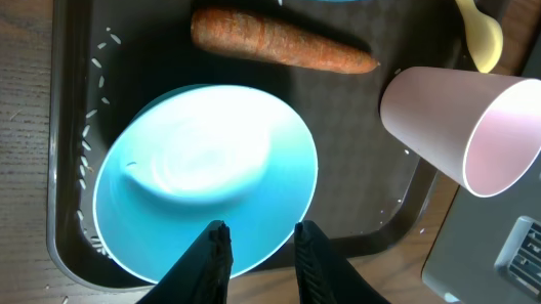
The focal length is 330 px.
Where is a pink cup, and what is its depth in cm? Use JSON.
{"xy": [471, 118], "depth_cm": 18.2}
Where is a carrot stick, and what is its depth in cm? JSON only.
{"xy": [234, 33], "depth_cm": 16.9}
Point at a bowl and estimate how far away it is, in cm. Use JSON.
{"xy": [211, 160], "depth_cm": 21.6}
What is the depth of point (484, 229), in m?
0.32
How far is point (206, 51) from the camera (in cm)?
19.3
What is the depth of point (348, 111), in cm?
24.9
